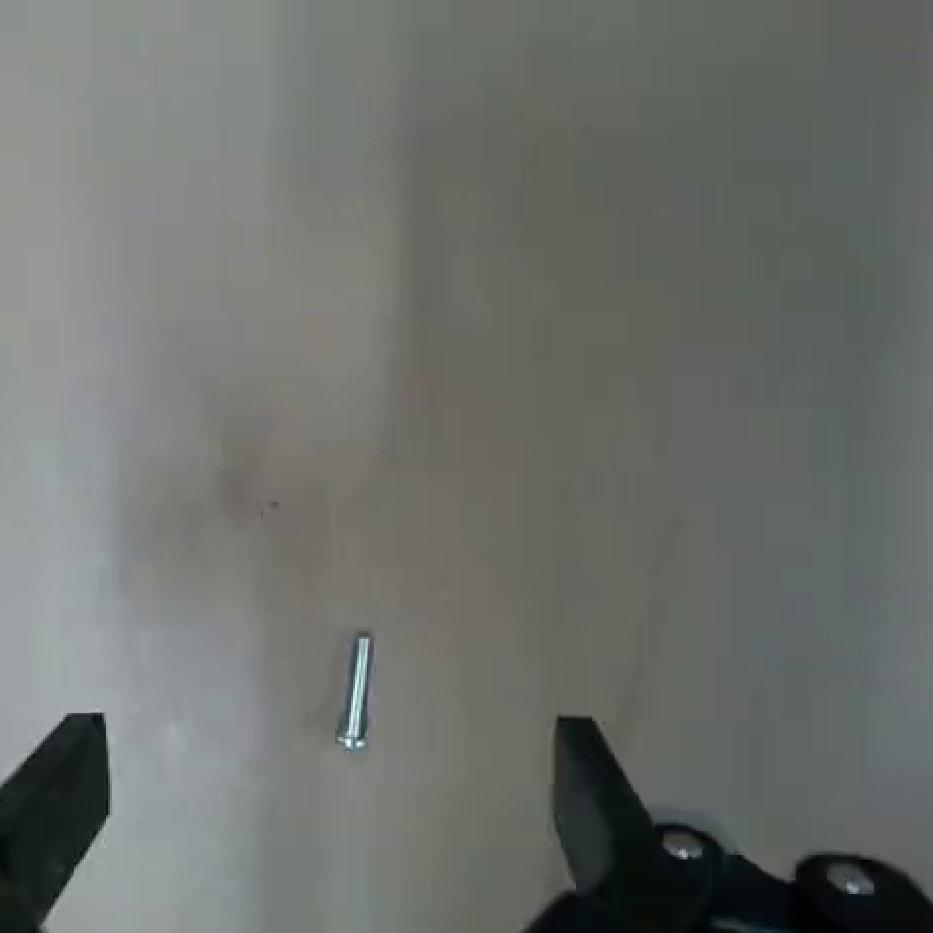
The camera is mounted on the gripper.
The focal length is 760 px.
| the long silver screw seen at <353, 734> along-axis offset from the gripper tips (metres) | 0.066 |
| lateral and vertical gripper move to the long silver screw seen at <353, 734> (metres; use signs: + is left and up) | (-0.001, -0.033) |
